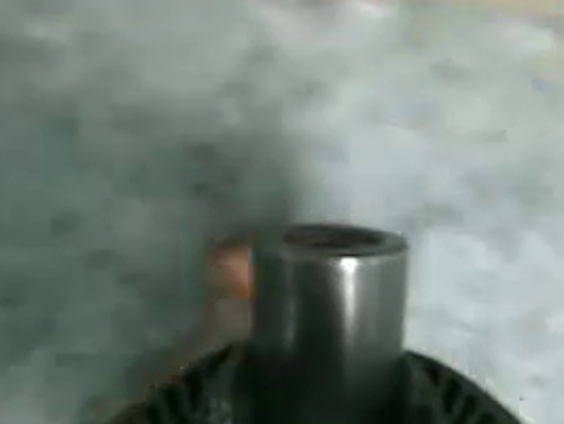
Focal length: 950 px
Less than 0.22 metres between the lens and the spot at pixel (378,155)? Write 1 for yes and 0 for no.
1

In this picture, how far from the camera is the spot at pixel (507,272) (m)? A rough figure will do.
0.14 metres

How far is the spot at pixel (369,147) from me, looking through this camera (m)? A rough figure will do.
0.14 metres

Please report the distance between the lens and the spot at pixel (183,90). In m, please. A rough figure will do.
0.14 metres

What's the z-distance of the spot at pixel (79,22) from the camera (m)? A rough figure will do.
0.15 metres

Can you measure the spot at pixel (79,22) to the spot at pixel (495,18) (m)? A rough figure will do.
0.06 metres

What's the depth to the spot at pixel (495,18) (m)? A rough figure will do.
0.14 metres

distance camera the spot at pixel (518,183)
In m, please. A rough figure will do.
0.14 metres

